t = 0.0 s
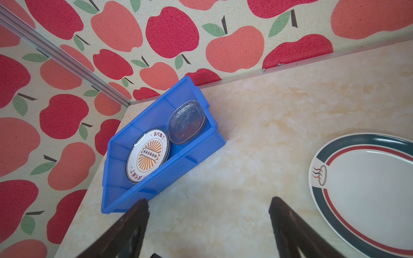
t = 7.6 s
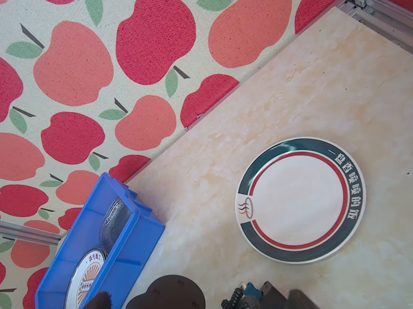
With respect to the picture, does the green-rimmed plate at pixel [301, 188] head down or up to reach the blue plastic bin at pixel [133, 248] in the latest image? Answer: down
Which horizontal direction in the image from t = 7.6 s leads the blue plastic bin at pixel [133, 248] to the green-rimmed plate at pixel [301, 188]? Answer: right
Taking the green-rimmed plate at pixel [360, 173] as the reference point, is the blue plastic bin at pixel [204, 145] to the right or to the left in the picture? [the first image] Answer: left
